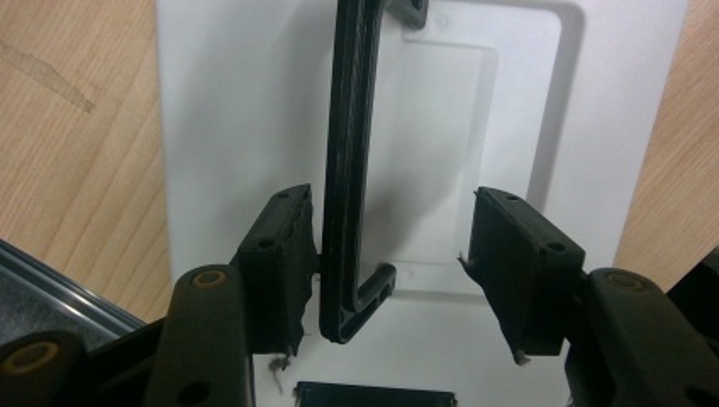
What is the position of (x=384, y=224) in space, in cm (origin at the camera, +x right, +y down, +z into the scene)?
(1.0, 0.8, 14.5)

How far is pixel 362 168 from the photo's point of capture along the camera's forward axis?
0.270 ft

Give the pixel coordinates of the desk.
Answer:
[77,136]

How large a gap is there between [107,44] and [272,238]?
133 millimetres

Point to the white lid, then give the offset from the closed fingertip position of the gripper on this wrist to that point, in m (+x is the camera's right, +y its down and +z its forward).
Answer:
[229, 111], offset (-0.057, -0.042, 0.022)

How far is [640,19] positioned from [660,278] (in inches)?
4.59

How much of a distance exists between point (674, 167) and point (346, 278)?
158 mm

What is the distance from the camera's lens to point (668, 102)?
15.0cm

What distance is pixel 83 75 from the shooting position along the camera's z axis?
0.15m

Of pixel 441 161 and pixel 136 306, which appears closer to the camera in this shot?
pixel 441 161

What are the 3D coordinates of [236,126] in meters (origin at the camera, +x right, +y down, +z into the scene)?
(-0.046, -0.029, 0.137)

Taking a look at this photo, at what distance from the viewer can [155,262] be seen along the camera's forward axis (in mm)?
175

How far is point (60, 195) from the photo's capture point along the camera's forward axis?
167 mm

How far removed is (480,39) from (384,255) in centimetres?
8.7

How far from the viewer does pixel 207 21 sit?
12.9cm

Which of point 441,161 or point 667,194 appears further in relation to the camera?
point 667,194

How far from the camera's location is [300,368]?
160 mm

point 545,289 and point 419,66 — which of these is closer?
point 545,289

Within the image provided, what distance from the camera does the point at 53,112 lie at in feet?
0.52

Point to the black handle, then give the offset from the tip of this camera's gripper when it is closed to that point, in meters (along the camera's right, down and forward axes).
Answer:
(348, 170), offset (-0.012, -0.015, -0.032)
